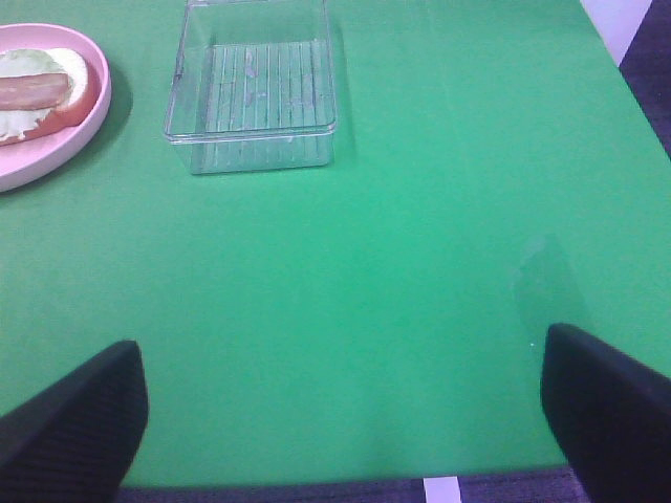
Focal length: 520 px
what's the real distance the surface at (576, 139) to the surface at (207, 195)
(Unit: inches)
12.4 in
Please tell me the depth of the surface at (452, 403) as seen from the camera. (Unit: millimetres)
328 mm
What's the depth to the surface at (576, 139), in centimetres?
45.2 cm
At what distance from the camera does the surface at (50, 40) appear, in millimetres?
501 mm
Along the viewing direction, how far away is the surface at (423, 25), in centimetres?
54.3 cm
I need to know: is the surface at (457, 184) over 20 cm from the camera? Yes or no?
yes
